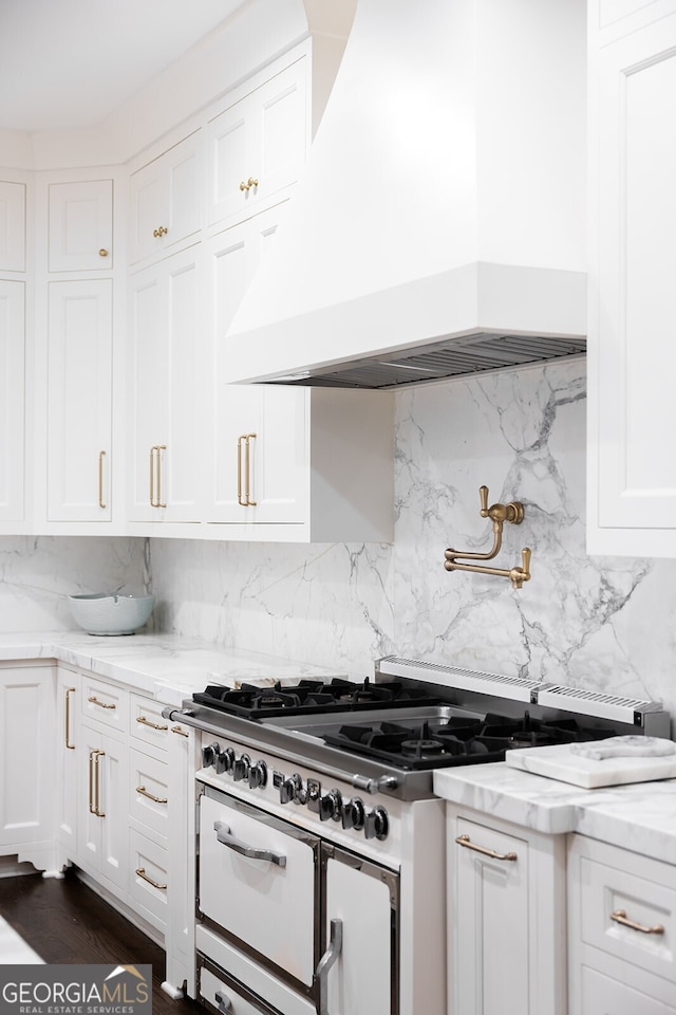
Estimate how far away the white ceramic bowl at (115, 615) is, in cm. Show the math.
Edge pixels: (69, 608), (152, 608)
Real size ≈ 34.4 cm
Apparent size = 152 - 69 = 83 px
Focal length ≈ 1120 px
Distance from the camera = focal length × real size / apparent size = 1120 × 34.4 / 83 = 464.2 cm
